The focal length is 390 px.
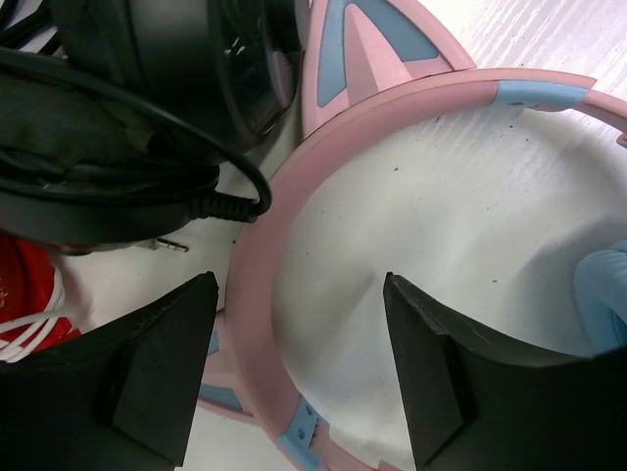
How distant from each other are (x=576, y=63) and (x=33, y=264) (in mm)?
212

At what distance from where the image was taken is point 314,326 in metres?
0.172

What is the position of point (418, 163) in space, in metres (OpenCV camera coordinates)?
(0.039, -0.028, 0.146)

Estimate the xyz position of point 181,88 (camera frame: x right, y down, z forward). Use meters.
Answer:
(-0.028, -0.030, 0.078)

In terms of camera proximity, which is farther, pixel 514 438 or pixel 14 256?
pixel 14 256

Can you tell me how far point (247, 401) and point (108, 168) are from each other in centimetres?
10.7

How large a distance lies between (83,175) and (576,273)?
0.166 meters

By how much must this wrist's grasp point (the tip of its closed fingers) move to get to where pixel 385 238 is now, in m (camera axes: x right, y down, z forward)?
(0.035, -0.017, 0.008)

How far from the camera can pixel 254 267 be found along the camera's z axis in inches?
5.72

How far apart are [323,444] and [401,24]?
0.163 m

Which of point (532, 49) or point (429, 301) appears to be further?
point (532, 49)

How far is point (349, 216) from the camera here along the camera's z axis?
0.155 metres

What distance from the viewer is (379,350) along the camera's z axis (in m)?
0.174

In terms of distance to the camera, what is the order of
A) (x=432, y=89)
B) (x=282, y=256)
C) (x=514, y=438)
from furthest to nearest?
(x=282, y=256)
(x=432, y=89)
(x=514, y=438)

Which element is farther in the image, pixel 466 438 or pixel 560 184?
pixel 560 184

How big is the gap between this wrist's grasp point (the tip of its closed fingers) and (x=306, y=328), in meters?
0.033

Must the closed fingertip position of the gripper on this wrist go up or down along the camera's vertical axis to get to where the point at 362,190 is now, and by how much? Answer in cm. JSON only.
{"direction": "up", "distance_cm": 3.6}

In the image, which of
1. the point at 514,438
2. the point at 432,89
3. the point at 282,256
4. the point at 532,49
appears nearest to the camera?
the point at 514,438

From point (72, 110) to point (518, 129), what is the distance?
139 mm

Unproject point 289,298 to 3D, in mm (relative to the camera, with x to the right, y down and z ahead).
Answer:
(-12, 28, 169)

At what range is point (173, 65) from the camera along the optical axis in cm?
7.6

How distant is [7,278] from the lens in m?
0.135

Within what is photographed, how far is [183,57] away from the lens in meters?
0.076

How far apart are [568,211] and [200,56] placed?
0.143 meters

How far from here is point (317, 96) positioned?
0.116 m

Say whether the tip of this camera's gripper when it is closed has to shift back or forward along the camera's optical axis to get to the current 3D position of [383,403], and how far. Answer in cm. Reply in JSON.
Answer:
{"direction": "forward", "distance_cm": 3.5}

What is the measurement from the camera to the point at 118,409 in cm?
7.7
